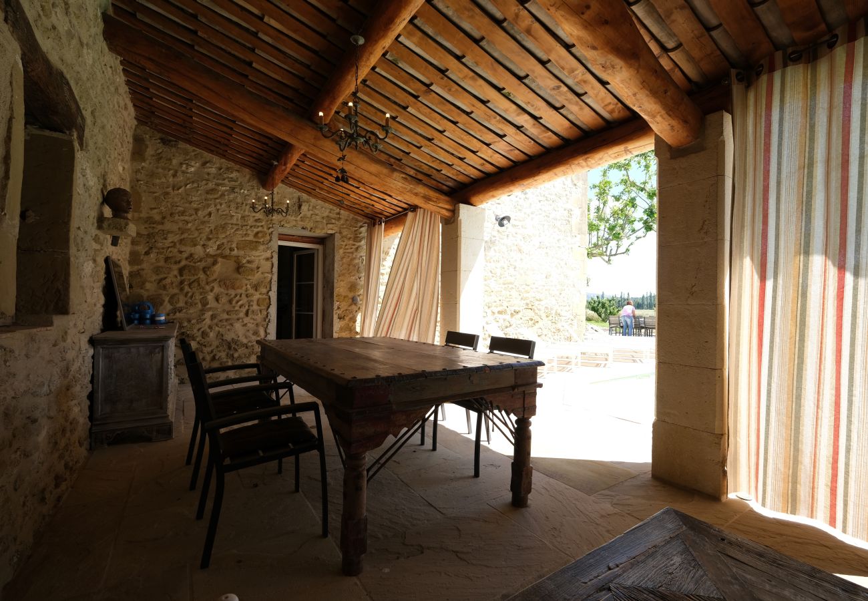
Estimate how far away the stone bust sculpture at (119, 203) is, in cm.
311.3
